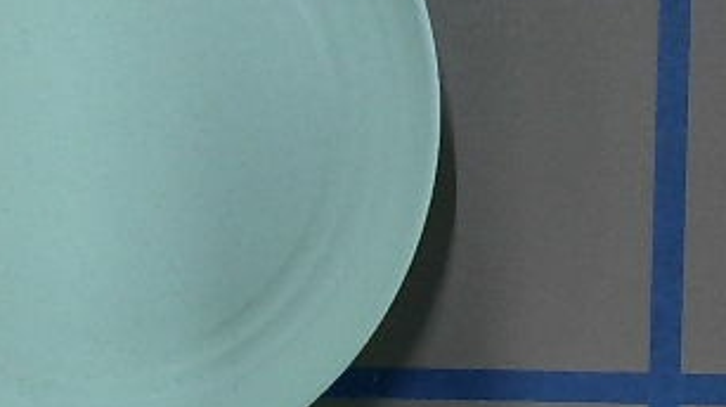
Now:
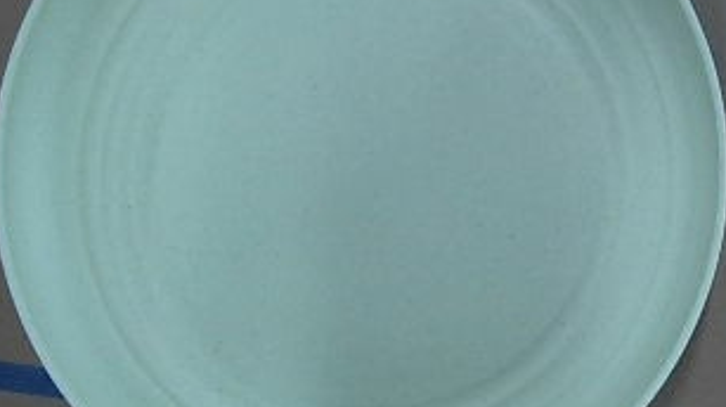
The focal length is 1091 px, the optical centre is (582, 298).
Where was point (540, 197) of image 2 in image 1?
[268, 122]
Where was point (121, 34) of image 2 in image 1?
out of view
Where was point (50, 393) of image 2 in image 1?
out of view
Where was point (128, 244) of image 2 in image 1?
out of view
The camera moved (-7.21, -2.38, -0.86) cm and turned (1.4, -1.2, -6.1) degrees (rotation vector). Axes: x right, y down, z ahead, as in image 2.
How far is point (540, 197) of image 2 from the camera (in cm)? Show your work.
Match in image 1: (268, 122)
Lens distortion: small
Corrected for the turn = (268, 122) rotated by (-1.4, 1.2, 6.1) degrees = (313, 119)
Shift in x = 313 - 540 = -227 px
Pixels from centre = 313 - 582 = -269 px
Depth = (focal length * move right - pixels from centre * move ahead) / shift = (1091 * (-7.21) - (-269) * (-0.86)) / (-227) = (-7866.11 - 231.34) / (-227) = -8097.45 / (-227) = 35.7 cm
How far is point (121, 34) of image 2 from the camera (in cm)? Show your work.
Match in image 1: out of view, so can't triangulate
Estimated depth ≈ 35.4 cm
